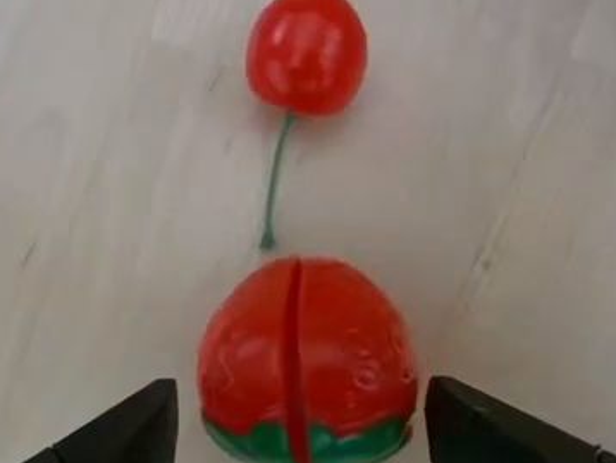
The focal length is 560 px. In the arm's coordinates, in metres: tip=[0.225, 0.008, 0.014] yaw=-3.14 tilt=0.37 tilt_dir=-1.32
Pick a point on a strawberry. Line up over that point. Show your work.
Strawberry: at (305, 369)
Spot straight below the gripper: (290, 407)
Error right in the image ≈ 0.002 m
Error up in the image ≈ 0.009 m
Image right, in the arm's axes = (cos(yaw), sin(yaw)) = (cos(-3.14), sin(-3.14)) = (-1.000, -0.002)
Image up, in the arm's axes = (-sin(yaw), cos(yaw)) = (0.002, -1.000)
Move = error right · image right + error up · image up = 0.002 · (-1.000, -0.002) + 0.009 · (0.002, -1.000) = (-0.002, -0.009) m
New position = tip + move = (0.225, 0.008) + (-0.002, -0.009) = (0.223, -0.001) m
Distance to move = √((-0.002)² + (-0.009)²) = 0.009 m
Lined up already (within 0.02 m)? 0.009 < 0.02, so yes
